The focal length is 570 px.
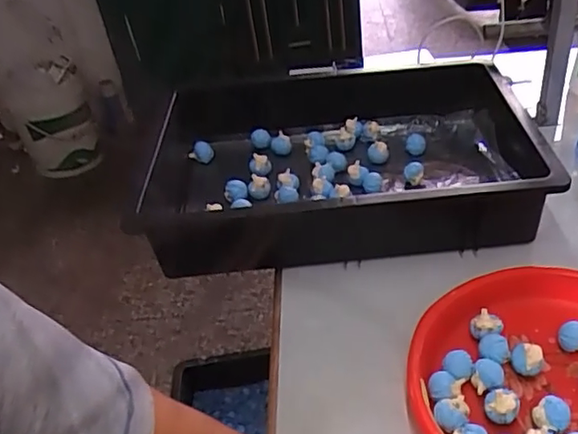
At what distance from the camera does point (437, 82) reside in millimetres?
780

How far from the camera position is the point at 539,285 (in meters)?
0.536

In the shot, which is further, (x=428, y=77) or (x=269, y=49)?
(x=269, y=49)

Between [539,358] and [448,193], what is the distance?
0.176 m

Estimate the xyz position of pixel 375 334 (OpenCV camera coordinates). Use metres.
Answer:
(0.084, 0.114, 0.545)

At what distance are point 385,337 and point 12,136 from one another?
2067 millimetres

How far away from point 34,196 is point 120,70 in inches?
21.20

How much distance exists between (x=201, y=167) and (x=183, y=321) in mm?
863

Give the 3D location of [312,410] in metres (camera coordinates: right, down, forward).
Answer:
(0.021, 0.166, 0.488)

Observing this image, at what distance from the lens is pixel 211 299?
5.328ft

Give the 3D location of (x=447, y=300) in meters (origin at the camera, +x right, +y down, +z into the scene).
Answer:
(0.148, 0.078, 0.521)

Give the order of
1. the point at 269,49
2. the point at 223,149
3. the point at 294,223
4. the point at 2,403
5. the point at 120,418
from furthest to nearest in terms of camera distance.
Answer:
the point at 269,49 > the point at 223,149 > the point at 294,223 > the point at 120,418 > the point at 2,403

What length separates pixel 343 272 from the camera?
621 mm

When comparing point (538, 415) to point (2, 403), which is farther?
point (538, 415)

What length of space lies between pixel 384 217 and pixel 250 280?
3.657 ft

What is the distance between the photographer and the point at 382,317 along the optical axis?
0.558 meters

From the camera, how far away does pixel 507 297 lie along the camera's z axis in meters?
0.538

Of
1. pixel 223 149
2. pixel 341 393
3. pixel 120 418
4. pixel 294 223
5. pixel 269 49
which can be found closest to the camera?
pixel 120 418

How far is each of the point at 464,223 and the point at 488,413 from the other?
0.204m

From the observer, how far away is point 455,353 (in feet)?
1.589

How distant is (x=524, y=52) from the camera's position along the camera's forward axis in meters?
1.056

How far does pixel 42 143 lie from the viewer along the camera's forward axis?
2.088 m

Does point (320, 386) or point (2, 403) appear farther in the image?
point (320, 386)
